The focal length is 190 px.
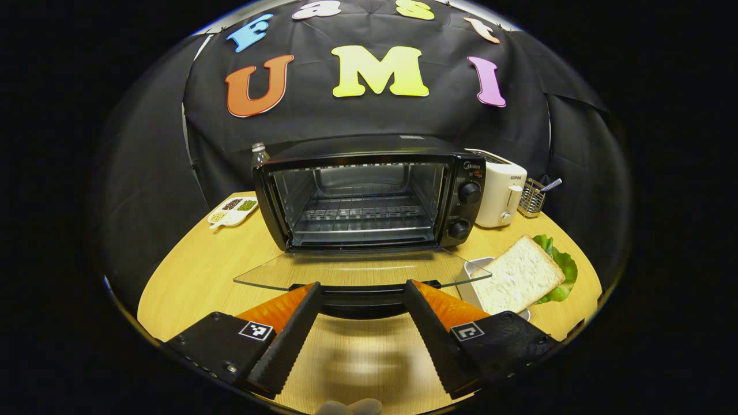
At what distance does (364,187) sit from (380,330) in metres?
0.353

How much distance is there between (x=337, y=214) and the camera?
1.166 feet

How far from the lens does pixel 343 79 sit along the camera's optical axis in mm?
458

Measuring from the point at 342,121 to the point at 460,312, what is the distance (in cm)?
61.0

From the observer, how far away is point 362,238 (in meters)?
0.289

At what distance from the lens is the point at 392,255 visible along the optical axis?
0.985 ft

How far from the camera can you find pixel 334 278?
264mm

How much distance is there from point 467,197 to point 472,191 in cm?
1.2

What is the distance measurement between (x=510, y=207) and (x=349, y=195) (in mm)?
365

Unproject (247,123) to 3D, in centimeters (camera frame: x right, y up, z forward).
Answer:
(-43.6, 36.5, 48.9)

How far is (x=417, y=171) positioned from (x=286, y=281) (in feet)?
1.120

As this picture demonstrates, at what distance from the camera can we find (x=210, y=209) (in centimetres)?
64.7

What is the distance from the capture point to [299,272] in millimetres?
274

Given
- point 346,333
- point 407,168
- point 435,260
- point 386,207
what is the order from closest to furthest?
point 346,333 < point 435,260 < point 386,207 < point 407,168

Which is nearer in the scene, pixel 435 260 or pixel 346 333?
pixel 346 333

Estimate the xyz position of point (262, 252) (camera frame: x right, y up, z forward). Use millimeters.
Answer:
(-208, -94, 315)

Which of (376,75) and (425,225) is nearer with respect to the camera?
(425,225)

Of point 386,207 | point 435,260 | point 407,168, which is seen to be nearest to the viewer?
point 435,260

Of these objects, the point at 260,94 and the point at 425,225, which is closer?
the point at 425,225

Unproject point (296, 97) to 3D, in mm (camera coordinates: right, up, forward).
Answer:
(-239, 435, 475)

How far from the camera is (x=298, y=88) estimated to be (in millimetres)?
459

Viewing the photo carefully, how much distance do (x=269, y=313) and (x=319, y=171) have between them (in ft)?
1.272

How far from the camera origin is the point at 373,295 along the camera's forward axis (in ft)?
0.462
